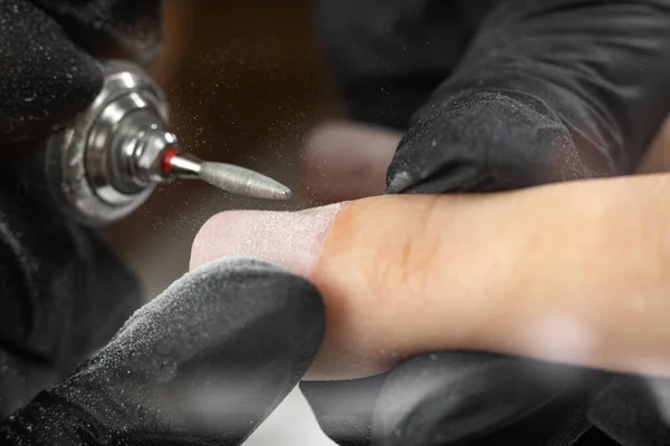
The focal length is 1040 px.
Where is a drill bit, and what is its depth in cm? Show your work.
Pixel: (225, 176)
Endpoints: (163, 160), (290, 194)
Span in the image = √((290 - 163)² + (194 - 160)²) = 131 px
Actual span ≈ 1.9 cm
Distance = focal length · actual span / span in the image = 1040 · 1.9 / 131 = 15.1 cm
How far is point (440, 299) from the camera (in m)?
0.136
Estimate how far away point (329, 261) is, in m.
0.143
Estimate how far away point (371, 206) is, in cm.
14.3
